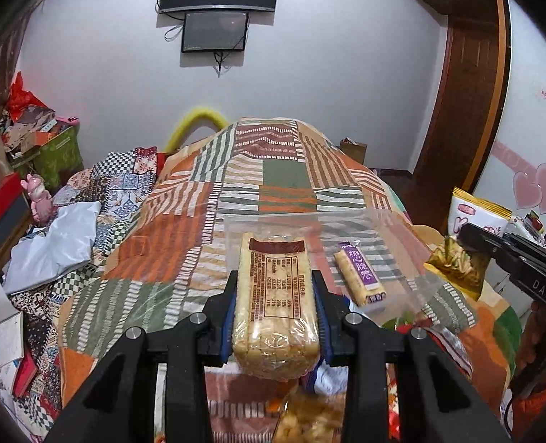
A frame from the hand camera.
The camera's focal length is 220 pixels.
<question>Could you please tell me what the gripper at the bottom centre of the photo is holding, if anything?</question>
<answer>A clear-wrapped packet with a brown label</answer>
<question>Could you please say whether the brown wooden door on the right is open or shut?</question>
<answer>The brown wooden door is open.</answer>
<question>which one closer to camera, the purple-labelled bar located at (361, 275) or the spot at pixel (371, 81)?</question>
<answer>The purple-labelled bar located at (361, 275) is in front.</answer>
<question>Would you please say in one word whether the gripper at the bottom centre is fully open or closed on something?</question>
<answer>Closed</answer>
